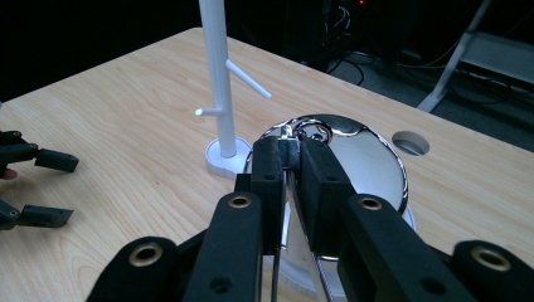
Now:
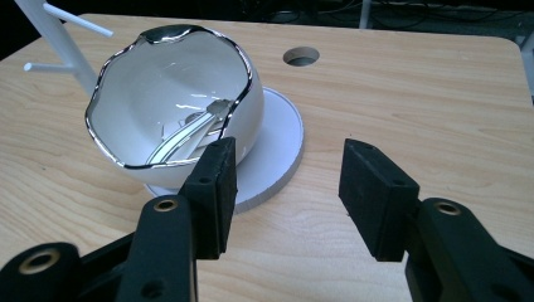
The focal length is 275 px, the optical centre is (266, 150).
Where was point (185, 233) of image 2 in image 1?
on the gripper
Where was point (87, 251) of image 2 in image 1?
hidden
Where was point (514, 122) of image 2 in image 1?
out of view
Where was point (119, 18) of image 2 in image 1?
[232, 41]
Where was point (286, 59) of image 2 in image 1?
[393, 139]
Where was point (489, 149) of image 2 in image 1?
out of view
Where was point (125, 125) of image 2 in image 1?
hidden
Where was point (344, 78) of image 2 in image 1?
[455, 184]
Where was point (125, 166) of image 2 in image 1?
hidden
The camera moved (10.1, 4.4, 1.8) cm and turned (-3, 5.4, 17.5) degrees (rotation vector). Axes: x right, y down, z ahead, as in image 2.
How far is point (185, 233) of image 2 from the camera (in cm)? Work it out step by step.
Match in image 1: it moves with the camera, so can't triangulate
Estimated depth ≈ 6.0 cm
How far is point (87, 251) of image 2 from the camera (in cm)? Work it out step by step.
Match in image 1: hidden, so can't triangulate
Estimated depth ≈ 23.0 cm
